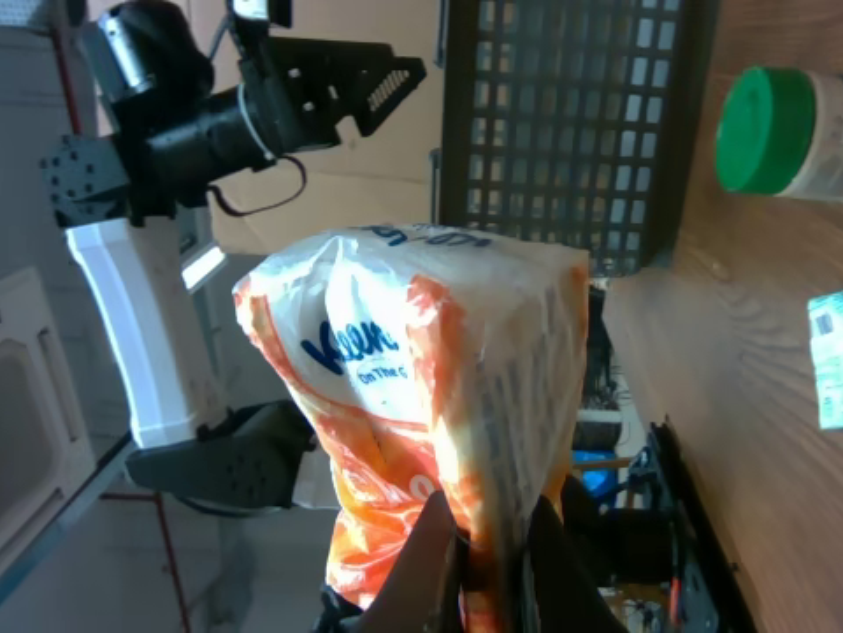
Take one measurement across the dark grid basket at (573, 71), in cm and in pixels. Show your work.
True size ≈ 26.5 cm
Opposite edges: (445, 128), (692, 140)
Size in pixels = √((692 - 445)² + (140 - 128)²) = 247 px
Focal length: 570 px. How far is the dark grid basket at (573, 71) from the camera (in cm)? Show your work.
Distance from the camera = focal length · true size / size in pixels = 570 · 26.5 / 247 = 61.2 cm
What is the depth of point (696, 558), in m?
0.475
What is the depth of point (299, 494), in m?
0.456
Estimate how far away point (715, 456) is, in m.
0.507
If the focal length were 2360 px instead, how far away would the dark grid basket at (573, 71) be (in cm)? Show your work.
Distance from the camera = focal length · true size / size in pixels = 2360 · 26.5 / 247 = 253.2 cm
